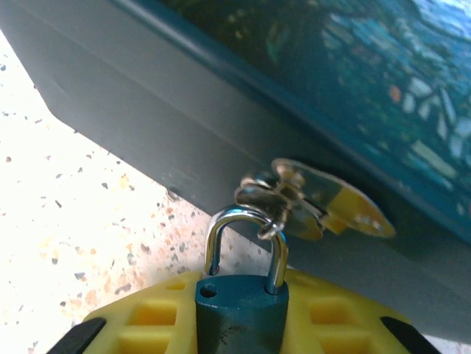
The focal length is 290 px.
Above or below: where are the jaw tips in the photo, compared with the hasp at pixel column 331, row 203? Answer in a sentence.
In the photo, the jaw tips are below the hasp at pixel column 331, row 203.

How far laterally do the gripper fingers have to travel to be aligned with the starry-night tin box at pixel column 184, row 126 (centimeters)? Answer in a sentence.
Laterally, the starry-night tin box at pixel column 184, row 126 lies away from the gripper tips by 1.2 cm left.

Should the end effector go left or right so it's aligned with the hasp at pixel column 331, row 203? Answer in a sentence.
Aligning the TCP with the hasp at pixel column 331, row 203 requires a shift to the right.

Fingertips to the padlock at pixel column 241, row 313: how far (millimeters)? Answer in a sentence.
The separation between the fingertips and the padlock at pixel column 241, row 313 measures 24 mm.

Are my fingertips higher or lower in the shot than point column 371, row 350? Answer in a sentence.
In the shot, the fingertips appear higher than point column 371, row 350.

